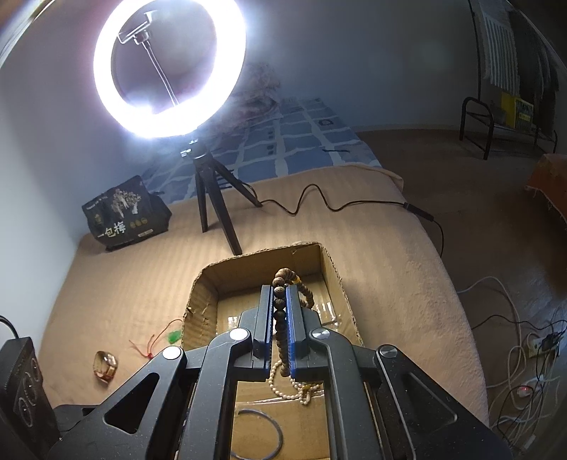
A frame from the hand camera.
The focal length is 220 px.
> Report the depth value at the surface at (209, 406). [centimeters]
4.2cm
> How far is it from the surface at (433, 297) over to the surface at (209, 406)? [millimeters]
295mm
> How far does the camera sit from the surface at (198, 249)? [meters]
0.402m
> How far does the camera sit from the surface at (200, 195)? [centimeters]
37.2cm
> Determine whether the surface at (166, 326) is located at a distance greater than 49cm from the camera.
no
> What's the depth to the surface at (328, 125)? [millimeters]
775mm
